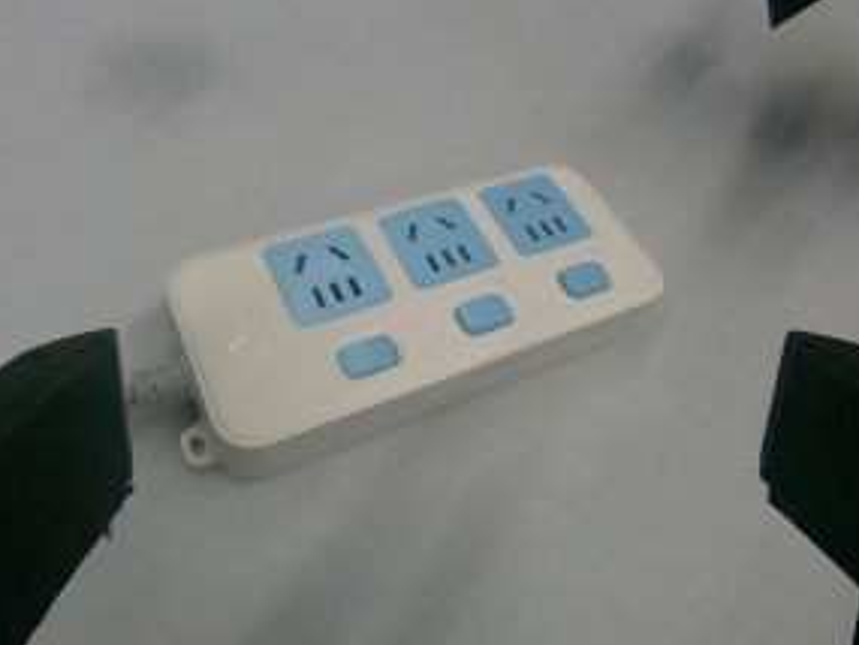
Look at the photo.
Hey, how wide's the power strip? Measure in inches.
3 inches

